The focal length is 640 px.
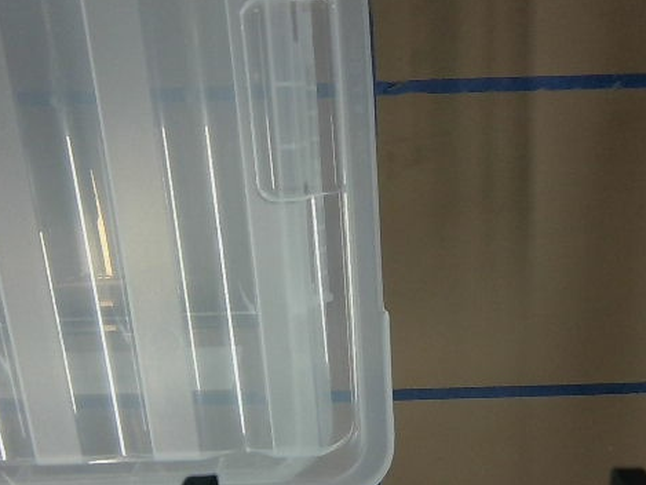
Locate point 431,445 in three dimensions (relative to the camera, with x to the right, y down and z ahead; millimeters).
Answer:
(90, 169, 524)

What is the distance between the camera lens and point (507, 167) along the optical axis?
464 millimetres

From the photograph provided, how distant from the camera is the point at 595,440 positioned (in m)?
0.52

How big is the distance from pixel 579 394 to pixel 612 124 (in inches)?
8.49

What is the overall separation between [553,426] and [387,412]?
0.888 feet

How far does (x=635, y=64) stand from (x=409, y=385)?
11.52 inches

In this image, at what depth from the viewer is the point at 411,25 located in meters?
0.44

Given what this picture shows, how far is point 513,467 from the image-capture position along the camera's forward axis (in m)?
0.53

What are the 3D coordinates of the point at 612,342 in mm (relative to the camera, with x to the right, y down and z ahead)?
(229, 79, 494)

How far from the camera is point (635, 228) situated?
1.542 feet

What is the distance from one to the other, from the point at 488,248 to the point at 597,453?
0.670 feet

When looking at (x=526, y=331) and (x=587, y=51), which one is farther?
(x=526, y=331)

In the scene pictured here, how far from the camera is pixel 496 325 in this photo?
1.625 ft

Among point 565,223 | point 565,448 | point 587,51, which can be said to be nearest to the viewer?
point 587,51

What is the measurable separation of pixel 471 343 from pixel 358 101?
0.28 metres

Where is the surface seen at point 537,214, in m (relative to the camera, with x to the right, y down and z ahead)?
(0.161, -0.021, 0.472)

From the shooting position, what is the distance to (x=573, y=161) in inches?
18.13

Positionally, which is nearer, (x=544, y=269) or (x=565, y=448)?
(x=544, y=269)

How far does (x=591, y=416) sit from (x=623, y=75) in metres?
0.27

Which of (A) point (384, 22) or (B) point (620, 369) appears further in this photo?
(B) point (620, 369)

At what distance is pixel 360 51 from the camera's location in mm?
269

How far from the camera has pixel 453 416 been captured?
1.694 feet

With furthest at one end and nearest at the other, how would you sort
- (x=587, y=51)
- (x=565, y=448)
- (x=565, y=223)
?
(x=565, y=448), (x=565, y=223), (x=587, y=51)
